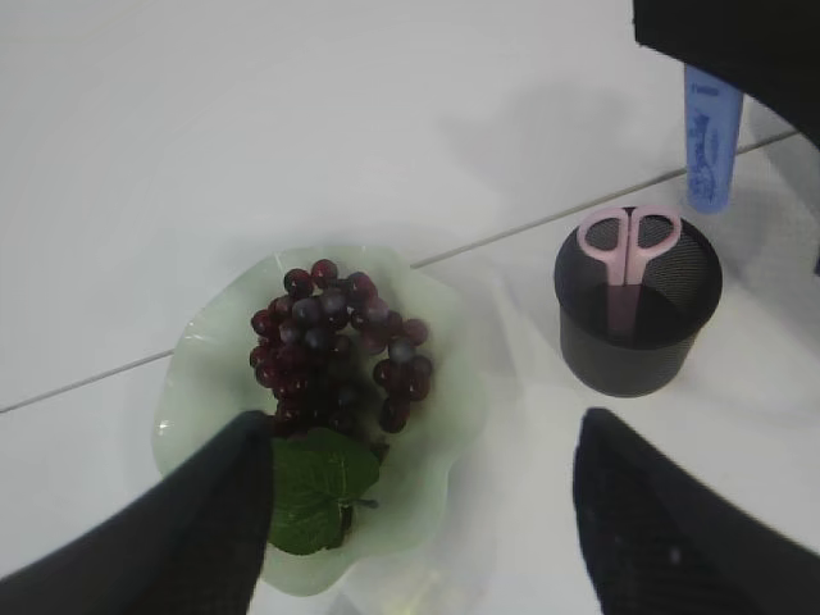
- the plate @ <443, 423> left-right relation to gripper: Right.
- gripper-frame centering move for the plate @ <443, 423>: Right: 0.7 inches; down: 6.1 inches.
